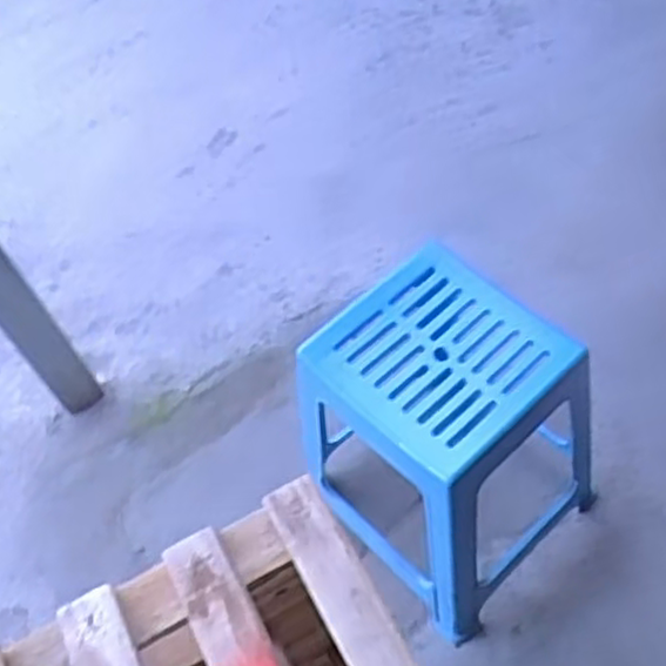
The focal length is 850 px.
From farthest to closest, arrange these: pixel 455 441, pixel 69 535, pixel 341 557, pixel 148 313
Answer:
1. pixel 148 313
2. pixel 69 535
3. pixel 455 441
4. pixel 341 557

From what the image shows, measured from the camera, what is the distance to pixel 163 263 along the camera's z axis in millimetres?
1749

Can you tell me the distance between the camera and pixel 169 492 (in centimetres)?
151.3

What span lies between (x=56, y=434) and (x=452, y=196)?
0.884m

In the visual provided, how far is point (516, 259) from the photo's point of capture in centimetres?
162.2

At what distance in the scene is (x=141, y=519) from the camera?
1.490 meters

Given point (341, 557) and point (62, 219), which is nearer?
point (341, 557)

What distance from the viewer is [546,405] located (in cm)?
105.1

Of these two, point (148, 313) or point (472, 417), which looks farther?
point (148, 313)

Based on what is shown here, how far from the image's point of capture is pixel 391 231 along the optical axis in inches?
68.09

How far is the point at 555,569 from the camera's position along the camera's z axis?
132.2 centimetres

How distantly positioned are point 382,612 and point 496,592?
636 millimetres

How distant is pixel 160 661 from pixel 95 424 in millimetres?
824

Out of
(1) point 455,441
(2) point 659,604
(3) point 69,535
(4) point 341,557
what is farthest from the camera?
(3) point 69,535

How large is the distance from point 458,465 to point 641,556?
0.507 meters

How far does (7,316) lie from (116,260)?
1.232 feet

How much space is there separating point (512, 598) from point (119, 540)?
2.183 ft

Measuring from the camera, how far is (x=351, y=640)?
0.684 meters

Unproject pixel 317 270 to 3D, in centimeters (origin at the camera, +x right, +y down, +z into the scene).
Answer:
(-2.9, -12.4, 170.6)

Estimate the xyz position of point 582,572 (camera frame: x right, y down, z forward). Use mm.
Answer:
(397, 382, 1318)

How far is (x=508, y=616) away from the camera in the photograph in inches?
50.88

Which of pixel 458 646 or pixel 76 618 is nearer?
pixel 76 618

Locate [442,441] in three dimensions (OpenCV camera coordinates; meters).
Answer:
(0.133, 0.131, 1.018)
